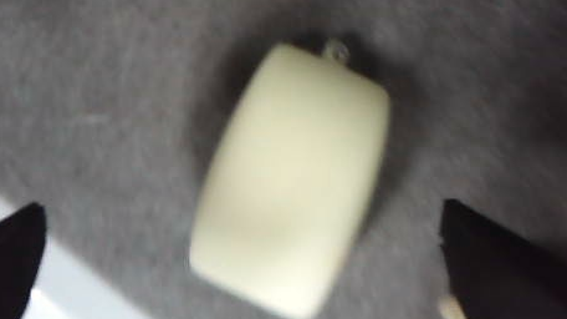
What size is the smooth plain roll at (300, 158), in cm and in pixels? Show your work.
True size ≈ 6.0 cm
Edges: (240, 296), (342, 64)
Size in the image = sqrt((342 - 240)^2 + (296 - 64)^2) = 253 px
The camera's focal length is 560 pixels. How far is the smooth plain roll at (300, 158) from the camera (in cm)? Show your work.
Distance from the camera = focal length * true size / size in the image = 560 * 6.0 / 253 = 13.3 cm
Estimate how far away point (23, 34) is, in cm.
17.3
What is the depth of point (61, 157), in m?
0.177
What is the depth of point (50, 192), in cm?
18.0
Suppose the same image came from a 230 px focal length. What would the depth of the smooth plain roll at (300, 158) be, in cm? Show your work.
Distance from the camera = focal length * true size / size in the image = 230 * 6.0 / 253 = 5.5 cm
